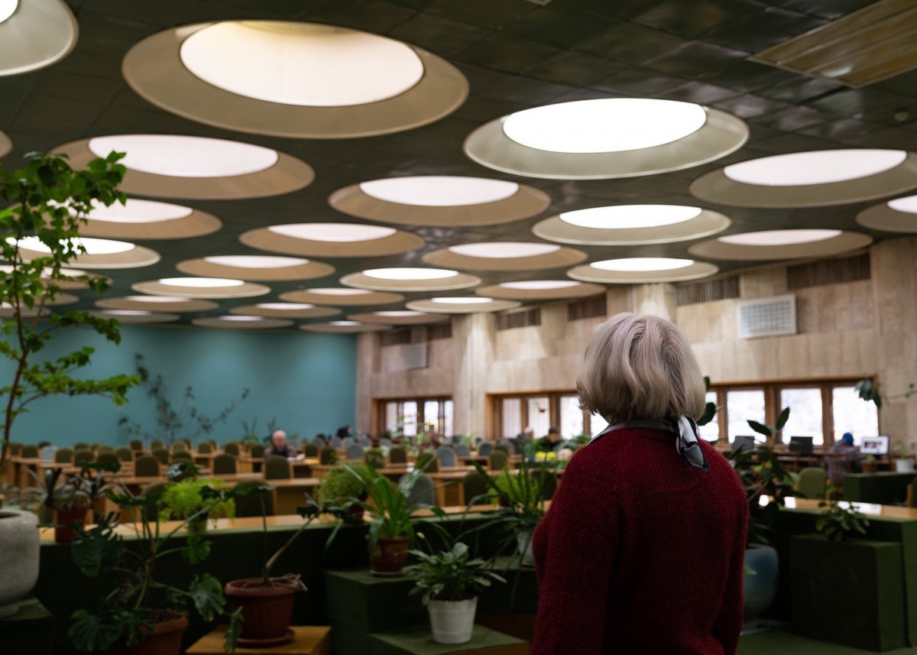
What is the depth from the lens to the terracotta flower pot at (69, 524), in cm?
381.2
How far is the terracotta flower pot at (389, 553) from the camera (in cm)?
419.9
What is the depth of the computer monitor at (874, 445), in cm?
1199.2
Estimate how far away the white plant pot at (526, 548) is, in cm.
439.5
